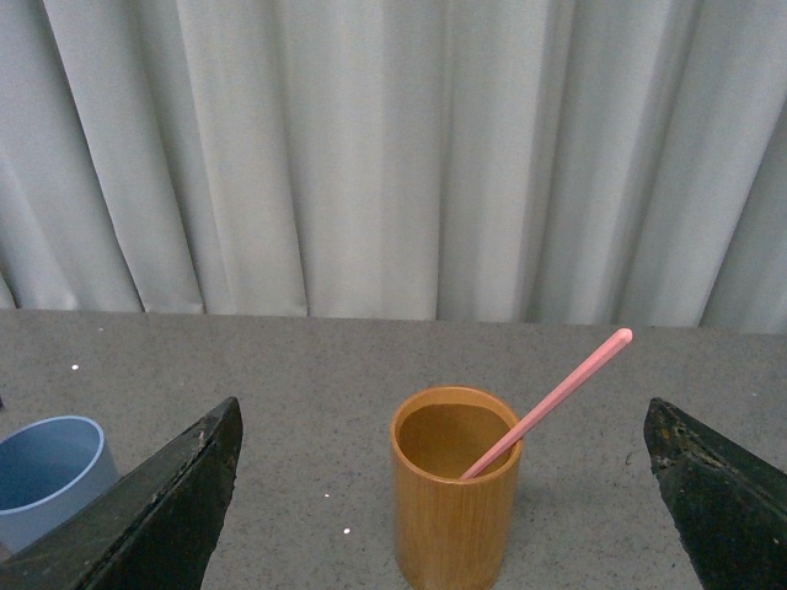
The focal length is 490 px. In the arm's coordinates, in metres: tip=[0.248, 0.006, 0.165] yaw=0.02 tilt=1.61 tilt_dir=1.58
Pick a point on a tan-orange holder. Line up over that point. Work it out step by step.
Tan-orange holder: at (453, 492)
Spot straight below the gripper: below the image
Offset right in the image ~ 0.021 m
Offset up in the image ~ 0.117 m
Image right, in the arm's axes = (cos(yaw), sin(yaw)) = (cos(0.02), sin(0.02)) = (1.000, 0.020)
Image up, in the arm's axes = (-sin(yaw), cos(yaw)) = (-0.020, 1.000)
Move = offset right * image right + offset up * image up = 0.021 * (1.000, 0.020) + 0.117 * (-0.020, 1.000) = (0.019, 0.117) m
Target = tip + move = (0.248, 0.006) + (0.019, 0.117) = (0.267, 0.123) m
Distance to move = sqrt(0.019**2 + 0.117**2) = 0.119 m
Lined up before moving (within 0.02 m)? 0.119 >= 0.02, so no
